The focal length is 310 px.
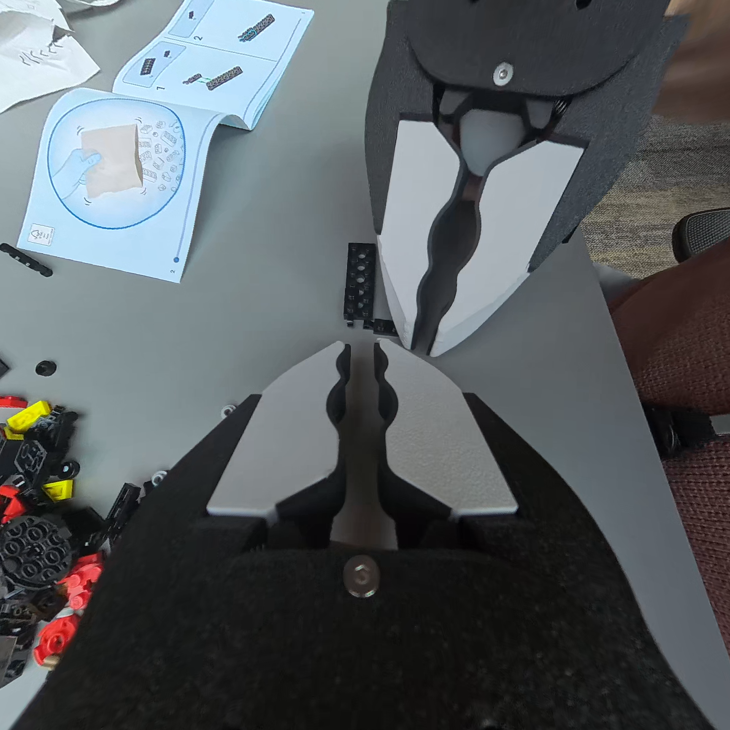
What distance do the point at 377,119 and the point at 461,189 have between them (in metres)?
0.04

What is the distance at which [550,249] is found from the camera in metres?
0.11

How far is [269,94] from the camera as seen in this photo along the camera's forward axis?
0.22m

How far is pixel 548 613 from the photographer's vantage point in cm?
4.5

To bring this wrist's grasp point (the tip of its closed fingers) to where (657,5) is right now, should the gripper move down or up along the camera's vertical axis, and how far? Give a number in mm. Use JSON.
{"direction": "up", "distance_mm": 87}

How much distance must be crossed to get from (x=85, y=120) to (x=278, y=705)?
0.919 ft

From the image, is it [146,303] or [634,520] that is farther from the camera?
[146,303]

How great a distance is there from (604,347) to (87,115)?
0.33 metres

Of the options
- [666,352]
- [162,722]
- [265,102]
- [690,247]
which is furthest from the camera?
[690,247]

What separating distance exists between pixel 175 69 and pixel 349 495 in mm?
313

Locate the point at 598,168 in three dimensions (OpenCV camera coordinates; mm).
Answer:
(77, -65, 101)

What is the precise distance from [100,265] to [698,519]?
33.8cm

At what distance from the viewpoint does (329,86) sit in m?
0.22

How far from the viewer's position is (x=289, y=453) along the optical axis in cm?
7.5

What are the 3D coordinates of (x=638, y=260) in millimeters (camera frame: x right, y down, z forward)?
(913, -349, 1024)

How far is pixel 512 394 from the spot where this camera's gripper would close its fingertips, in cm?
8.2

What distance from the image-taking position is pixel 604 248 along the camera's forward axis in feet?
3.40

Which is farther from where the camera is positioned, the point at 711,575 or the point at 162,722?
the point at 711,575

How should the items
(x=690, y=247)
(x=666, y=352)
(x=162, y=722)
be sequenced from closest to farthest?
(x=162, y=722), (x=666, y=352), (x=690, y=247)

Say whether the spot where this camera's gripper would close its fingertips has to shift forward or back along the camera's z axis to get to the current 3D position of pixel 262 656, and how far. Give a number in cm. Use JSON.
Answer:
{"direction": "back", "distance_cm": 10.2}

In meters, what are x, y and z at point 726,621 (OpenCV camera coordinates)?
(0.161, 0.115, 0.137)

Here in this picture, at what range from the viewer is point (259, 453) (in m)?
0.07

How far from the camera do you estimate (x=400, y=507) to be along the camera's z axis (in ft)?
0.23

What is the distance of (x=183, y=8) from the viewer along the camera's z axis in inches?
9.66

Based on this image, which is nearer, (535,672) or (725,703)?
(535,672)

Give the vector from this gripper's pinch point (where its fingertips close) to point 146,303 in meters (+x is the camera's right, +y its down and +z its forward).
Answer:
(-0.122, -0.025, 0.028)

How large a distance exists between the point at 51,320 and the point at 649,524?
319mm
